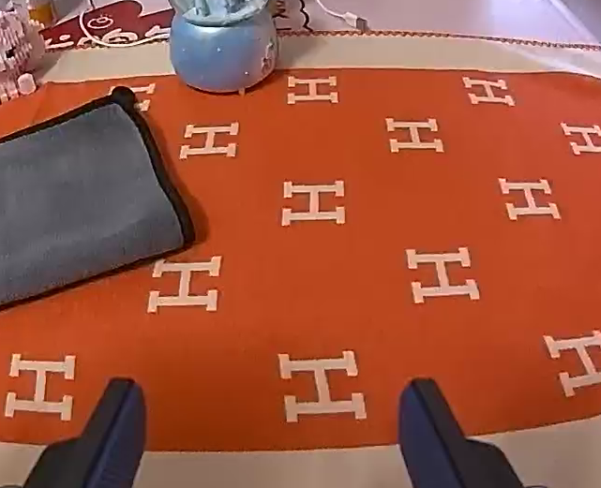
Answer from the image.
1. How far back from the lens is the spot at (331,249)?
approximately 400 millimetres
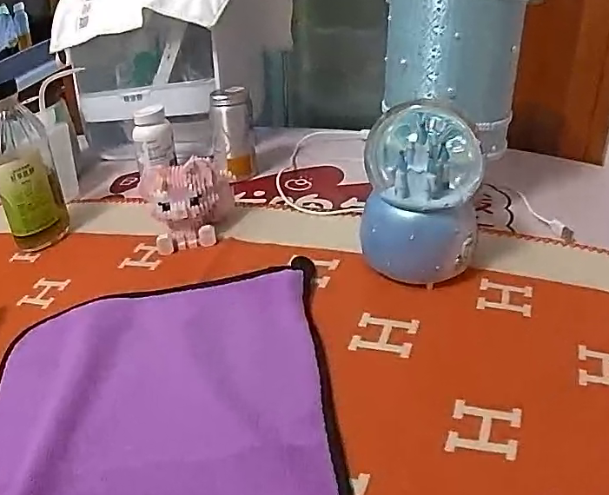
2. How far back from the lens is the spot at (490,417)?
approximately 322 millimetres
